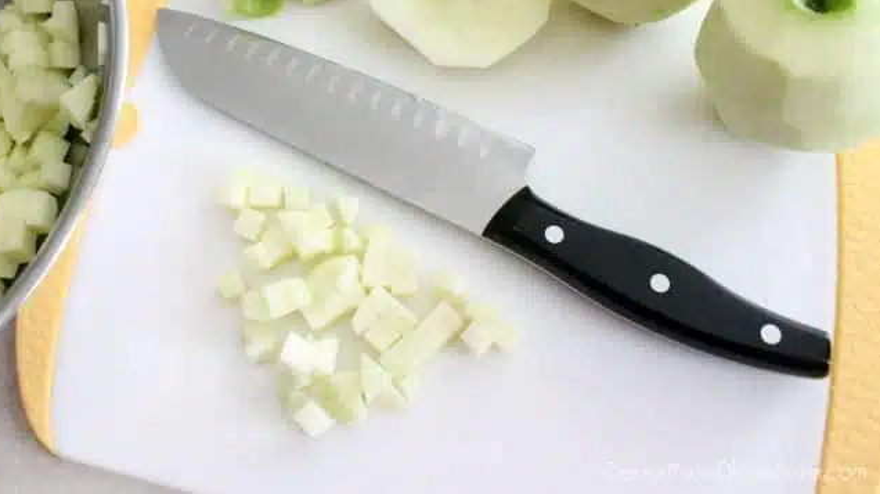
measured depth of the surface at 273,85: 66.4 cm
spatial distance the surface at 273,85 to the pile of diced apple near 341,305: 10.1 cm
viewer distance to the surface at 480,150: 63.7 cm
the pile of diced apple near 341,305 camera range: 61.9 cm
